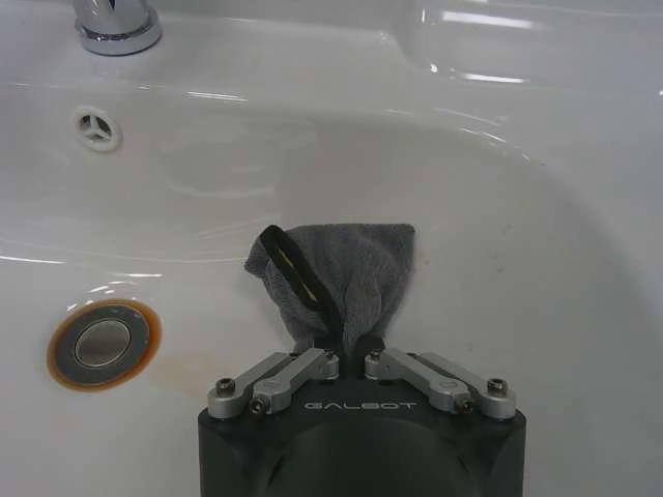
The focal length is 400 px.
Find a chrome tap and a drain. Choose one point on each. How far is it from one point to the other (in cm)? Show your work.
Chrome tap: pixel (111, 26), depth ≈ 24.3 cm
Drain: pixel (107, 342), depth ≈ 26.5 cm
Difference in the image plane ≈ 19.8 cm
Depth difference = 26.5 - 24.3 = 2.2 cm
Distance = sqrt(difference in the image plane^2 + depth difference^2) = sqrt(19.8^2 + 2.2^2) = 19.9 cm
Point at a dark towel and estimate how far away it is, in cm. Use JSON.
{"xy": [335, 279], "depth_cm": 19.8}
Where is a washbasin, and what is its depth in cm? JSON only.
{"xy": [247, 124], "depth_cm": 23.6}
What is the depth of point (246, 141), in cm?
24.1
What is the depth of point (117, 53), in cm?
24.9
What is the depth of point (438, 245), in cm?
23.1
